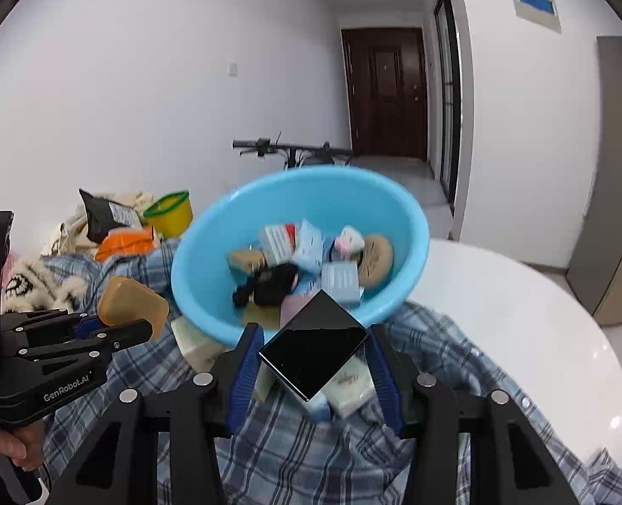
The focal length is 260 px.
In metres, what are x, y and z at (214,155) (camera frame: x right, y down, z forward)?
(-0.467, -0.474, 1.154)

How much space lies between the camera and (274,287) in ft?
1.036

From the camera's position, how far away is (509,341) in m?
0.264

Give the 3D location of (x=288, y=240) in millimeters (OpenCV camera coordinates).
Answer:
(-32, -17, 370)

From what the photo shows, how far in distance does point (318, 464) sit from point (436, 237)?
1944 mm

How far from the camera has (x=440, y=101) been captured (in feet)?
7.922

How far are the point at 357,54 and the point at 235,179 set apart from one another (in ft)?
10.712

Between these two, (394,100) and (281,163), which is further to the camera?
(394,100)

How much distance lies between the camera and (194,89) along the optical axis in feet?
3.019

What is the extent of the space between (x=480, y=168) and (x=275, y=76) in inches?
57.70

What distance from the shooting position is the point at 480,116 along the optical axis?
3.411 ft

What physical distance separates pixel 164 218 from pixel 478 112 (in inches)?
58.64

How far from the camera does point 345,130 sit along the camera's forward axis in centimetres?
347.3

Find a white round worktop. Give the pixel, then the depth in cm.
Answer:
(504, 293), 33.9 cm

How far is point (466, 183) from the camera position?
51.86 inches

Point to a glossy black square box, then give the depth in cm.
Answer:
[315,354], 10.9 cm

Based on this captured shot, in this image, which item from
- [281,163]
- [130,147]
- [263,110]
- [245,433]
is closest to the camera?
[245,433]

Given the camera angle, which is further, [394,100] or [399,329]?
[394,100]

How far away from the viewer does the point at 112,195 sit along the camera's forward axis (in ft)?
2.105
